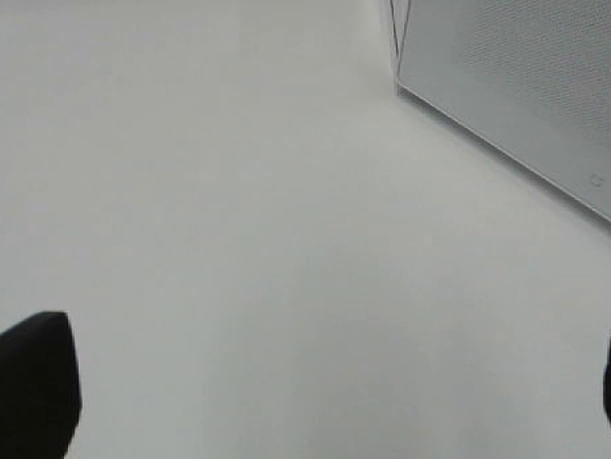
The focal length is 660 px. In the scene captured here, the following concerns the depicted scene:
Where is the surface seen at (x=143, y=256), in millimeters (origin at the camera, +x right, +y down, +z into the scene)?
(-97, 16, 405)

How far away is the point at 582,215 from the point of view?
429 mm

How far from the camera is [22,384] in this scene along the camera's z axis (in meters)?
0.105

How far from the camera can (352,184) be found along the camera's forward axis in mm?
447

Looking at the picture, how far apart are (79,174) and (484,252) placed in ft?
0.888

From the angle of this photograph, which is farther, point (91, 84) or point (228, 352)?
point (91, 84)

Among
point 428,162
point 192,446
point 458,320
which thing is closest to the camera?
point 192,446

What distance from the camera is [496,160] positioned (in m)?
0.461

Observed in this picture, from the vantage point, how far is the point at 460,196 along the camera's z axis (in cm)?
44.1

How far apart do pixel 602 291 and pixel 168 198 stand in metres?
0.278

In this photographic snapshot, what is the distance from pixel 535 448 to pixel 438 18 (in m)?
0.275

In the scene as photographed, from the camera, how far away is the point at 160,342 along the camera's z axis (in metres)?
0.369

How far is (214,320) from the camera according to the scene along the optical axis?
1.241 ft

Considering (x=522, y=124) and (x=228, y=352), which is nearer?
(x=228, y=352)

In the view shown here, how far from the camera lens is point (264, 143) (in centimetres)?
47.2

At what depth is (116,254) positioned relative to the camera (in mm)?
407

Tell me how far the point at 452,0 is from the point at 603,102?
4.82 inches

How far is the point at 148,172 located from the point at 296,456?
21.6 centimetres

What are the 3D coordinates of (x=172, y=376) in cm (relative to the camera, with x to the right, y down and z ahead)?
(-6.9, 7.6, 35.6)

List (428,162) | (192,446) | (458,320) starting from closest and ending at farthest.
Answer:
(192,446) → (458,320) → (428,162)

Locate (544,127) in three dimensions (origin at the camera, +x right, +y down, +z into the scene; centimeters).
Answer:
(15.4, -6.5, 41.3)

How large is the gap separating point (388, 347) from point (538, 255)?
0.119m

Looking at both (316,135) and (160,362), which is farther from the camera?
(316,135)
